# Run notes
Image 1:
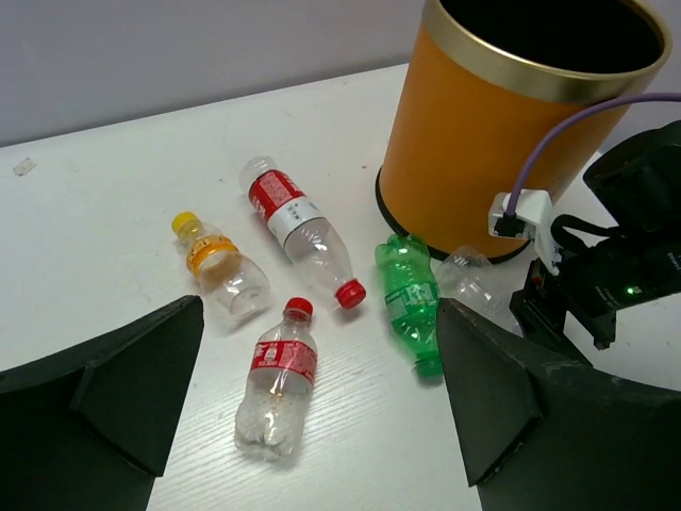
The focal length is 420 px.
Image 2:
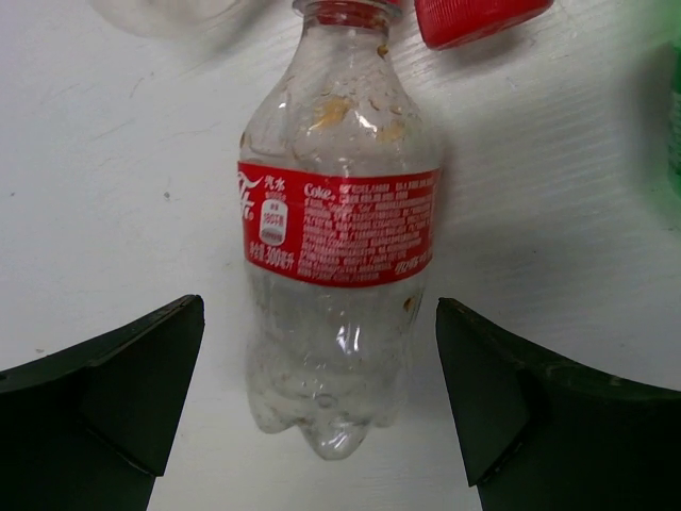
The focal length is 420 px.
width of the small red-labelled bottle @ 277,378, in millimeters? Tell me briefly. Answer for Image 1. Around 63 mm across.
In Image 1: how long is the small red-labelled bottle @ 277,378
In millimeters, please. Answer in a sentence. I'd guess 154 mm.
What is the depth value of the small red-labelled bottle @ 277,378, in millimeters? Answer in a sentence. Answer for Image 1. It's about 382 mm away.
